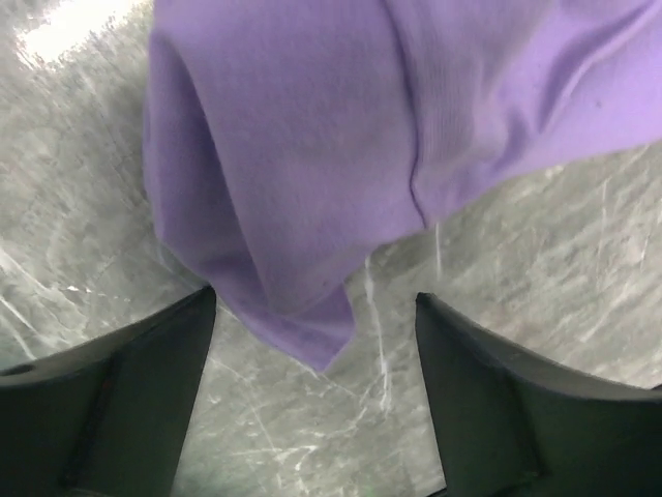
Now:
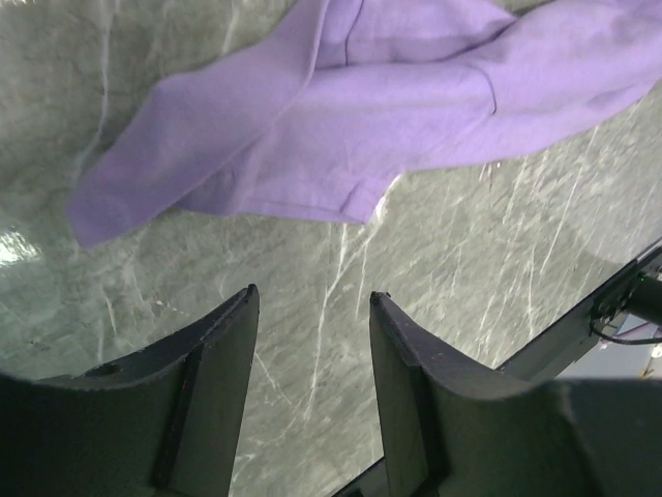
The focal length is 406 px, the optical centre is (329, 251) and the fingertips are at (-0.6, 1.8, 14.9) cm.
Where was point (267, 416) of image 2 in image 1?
[318, 408]
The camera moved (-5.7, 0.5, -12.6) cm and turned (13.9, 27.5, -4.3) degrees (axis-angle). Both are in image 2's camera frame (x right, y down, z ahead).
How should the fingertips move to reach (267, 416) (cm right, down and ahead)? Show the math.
Match in image 1: (318, 408)
Lens distortion: small
Without the rotation = (318, 408) rotated by (-13.9, -27.5, 4.3) degrees = (61, 567)
Disparity in x = 61 − 267 = -206 px
Pixels from centre = 61 − 329 = -268 px
Depth = (focal length × move right − pixels from centre × move ahead) / disparity = (406 × (-5.7) − (-268) × (-12.6)) / (-206) = (-2314.2 − 3376.8) / (-206) = -5691 / (-206) = 27.6 cm
Right of the camera = (x − centre x) × depth / focal length = (267 − 329) × 27.6 / 406 = -4.2 cm
Down from the camera = (y − centre y) × depth / focal length = (416 − 251) × 27.6 / 406 = 11.2 cm
From the fingertips = (right, down, depth) − fingertips = (-4.2, 11.2, 27.6) − (-0.6, 1.8, 14.9) = (-3.6, 9.4, 12.7) cm
If I closed now, would that point be between the fingertips? no
